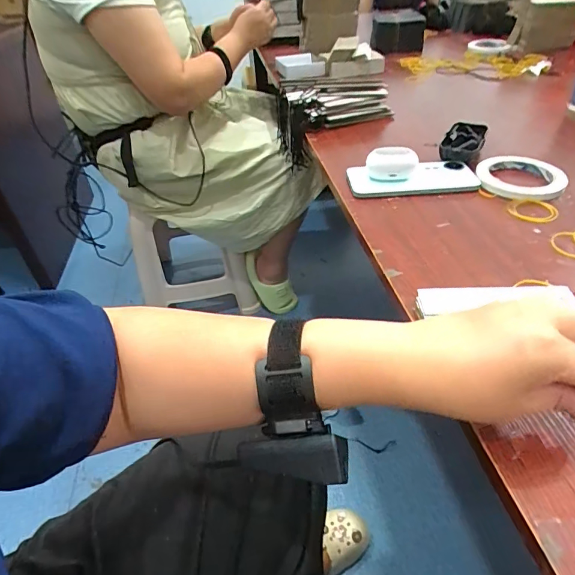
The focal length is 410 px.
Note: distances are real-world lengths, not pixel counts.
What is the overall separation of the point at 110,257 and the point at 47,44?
2.037ft

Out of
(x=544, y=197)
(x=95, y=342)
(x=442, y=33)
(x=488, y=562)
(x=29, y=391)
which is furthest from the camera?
(x=442, y=33)

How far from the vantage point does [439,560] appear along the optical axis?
0.833 metres

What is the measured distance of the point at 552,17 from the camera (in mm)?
1052

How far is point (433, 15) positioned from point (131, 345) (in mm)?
1550

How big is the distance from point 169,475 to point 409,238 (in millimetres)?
338

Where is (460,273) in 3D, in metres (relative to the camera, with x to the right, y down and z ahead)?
(0.173, -0.014, 0.413)

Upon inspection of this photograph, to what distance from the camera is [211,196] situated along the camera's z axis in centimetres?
108.0

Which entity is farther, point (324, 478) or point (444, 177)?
point (444, 177)

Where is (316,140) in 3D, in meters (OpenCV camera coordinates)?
(0.049, -0.248, 0.699)

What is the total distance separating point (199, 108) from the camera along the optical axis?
0.897 meters

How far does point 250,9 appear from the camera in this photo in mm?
914

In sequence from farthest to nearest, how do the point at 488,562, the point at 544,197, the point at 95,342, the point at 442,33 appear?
the point at 442,33
the point at 488,562
the point at 544,197
the point at 95,342

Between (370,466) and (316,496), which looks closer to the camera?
(316,496)

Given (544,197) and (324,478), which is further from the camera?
(544,197)

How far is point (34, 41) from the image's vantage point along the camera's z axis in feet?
3.328

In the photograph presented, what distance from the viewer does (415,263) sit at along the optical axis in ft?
1.390

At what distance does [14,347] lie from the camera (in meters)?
0.205

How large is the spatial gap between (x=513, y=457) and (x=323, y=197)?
1.631 metres

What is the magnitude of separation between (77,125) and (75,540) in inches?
41.25

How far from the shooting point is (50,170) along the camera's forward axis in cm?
120.8

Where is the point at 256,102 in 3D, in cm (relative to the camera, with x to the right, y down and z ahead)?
(-9.2, -55.1, 122.8)

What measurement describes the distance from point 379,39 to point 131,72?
2.139 ft
